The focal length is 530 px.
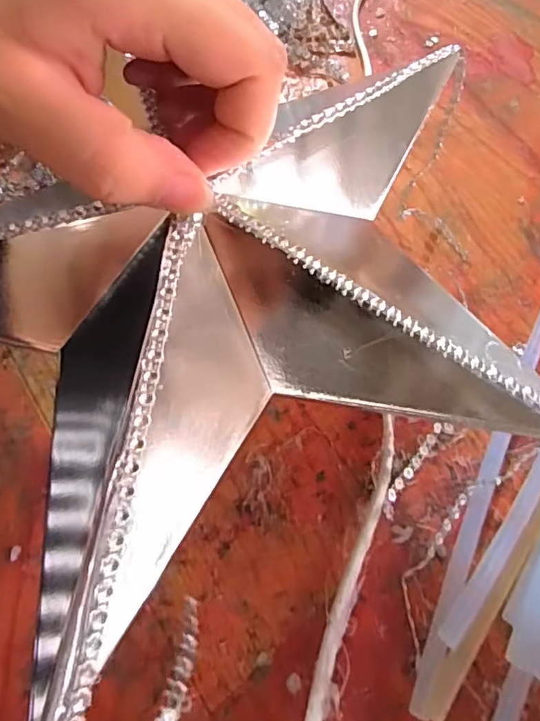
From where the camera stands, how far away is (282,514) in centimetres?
23.0

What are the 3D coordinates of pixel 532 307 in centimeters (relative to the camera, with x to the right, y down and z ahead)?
(12.8, -2.8, 24.3)

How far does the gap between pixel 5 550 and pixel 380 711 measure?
14.7 cm

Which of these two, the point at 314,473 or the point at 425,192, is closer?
the point at 314,473

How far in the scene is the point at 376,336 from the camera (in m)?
0.16

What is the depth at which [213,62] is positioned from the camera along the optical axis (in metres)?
0.13

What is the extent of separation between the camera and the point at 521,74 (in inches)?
11.13

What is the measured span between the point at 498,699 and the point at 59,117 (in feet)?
0.76

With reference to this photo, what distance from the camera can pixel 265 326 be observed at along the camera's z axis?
0.16 metres

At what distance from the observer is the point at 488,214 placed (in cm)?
25.8

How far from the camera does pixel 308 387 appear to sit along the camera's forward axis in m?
0.17

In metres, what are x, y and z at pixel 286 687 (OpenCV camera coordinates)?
(0.009, 0.105, 0.216)

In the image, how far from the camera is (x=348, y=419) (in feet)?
0.78

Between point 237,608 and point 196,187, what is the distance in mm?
156

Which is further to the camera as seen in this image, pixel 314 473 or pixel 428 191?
pixel 428 191

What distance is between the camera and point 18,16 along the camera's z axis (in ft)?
0.39

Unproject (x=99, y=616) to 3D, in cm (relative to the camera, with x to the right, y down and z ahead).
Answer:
(-3.9, 5.7, 15.4)

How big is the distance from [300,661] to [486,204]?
0.21 metres

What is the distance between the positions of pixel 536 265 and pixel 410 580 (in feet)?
0.50

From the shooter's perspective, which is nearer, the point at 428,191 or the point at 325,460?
the point at 325,460

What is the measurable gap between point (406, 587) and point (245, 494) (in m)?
0.07
